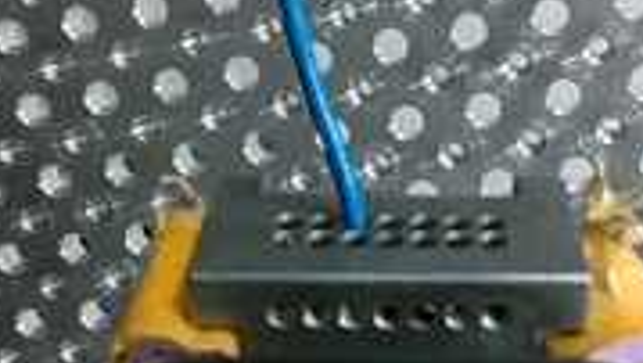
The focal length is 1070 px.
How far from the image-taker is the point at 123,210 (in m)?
0.300

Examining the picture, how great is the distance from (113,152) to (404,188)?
0.263 ft

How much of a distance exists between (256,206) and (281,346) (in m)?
0.018

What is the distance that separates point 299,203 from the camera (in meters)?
0.130

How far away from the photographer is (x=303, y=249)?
12.2 cm

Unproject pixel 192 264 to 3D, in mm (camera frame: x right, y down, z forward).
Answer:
(-14, 9, 121)

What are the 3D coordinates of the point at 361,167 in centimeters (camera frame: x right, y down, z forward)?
(1.0, -0.4, 28.1)

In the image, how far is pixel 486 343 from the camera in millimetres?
118

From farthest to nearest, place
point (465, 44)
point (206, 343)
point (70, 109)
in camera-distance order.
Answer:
point (70, 109), point (465, 44), point (206, 343)

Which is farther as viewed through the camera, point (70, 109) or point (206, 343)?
point (70, 109)

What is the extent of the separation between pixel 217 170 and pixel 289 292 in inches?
6.89

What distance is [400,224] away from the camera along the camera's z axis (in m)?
0.126

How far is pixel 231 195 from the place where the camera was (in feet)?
0.435

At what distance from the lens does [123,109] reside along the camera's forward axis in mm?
292

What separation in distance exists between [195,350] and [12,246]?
0.207m

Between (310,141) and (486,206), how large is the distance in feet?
0.516

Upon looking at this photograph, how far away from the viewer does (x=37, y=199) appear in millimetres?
306

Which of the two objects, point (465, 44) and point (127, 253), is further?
point (127, 253)

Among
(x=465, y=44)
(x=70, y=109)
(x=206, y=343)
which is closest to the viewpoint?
(x=206, y=343)

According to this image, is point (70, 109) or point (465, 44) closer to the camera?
point (465, 44)

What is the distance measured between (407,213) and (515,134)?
0.487 feet

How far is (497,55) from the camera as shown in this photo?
264 millimetres

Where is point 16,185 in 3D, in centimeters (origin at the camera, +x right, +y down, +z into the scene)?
(-8.5, 0.1, 30.6)
